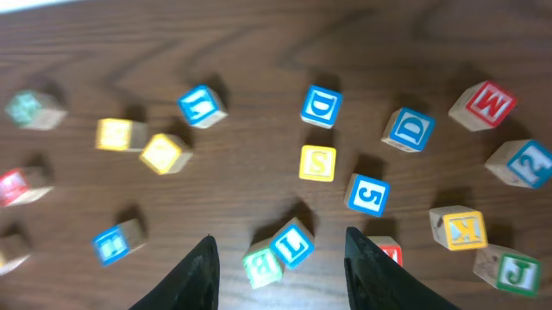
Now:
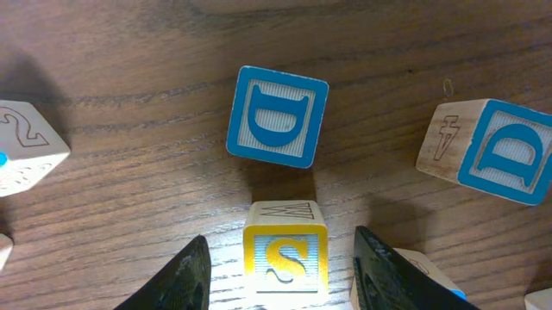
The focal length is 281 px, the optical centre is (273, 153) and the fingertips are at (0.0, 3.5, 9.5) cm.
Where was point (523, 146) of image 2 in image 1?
[415, 126]
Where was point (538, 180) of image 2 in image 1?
[421, 139]
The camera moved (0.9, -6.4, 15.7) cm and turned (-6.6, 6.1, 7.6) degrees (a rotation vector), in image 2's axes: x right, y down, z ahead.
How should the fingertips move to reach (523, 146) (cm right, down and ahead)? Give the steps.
In image 1: (415, 126)
Lens distortion: small
With the camera's turn undone = (415, 126) rotated by (6.6, -6.1, -7.6) degrees = (375, 79)
Disparity in x = 375 - 523 = -148 px
Pixels from centre = 375 - 273 = 102 px
Depth = (focal length * move right - pixels from centre * move ahead) / disparity = (281 * 0.9 - 102 * 15.7) / (-148) = (252.9 - 1601.4) / (-148) = -1348.5 / (-148) = 9.1 cm
Right of the camera: about 8.3 cm
Down from the camera: about -0.2 cm
Offset = (right, down, depth) - fingertips = (8.3, -0.2, 9.1) - (0.0, 3.5, 9.5) = (8.3, -3.7, -0.4) cm
Between the fingers? no
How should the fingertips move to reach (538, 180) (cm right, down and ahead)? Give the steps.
In image 1: (421, 139)
Lens distortion: small
With the camera's turn undone = (421, 139) rotated by (6.6, -6.1, -7.6) degrees = (382, 91)
Disparity in x = 382 - 538 = -156 px
Pixels from centre = 382 - 273 = 109 px
Depth = (focal length * move right - pixels from centre * move ahead) / disparity = (281 * 0.9 - 109 * 15.7) / (-156) = (252.9 - 1711.3) / (-156) = -1458.4 / (-156) = 9.3 cm
Right of the camera: about 8.9 cm
Down from the camera: about 0.9 cm
Offset = (right, down, depth) - fingertips = (8.9, 0.9, 9.3) - (0.0, 3.5, 9.5) = (8.9, -2.6, -0.2) cm
Between the fingers? no
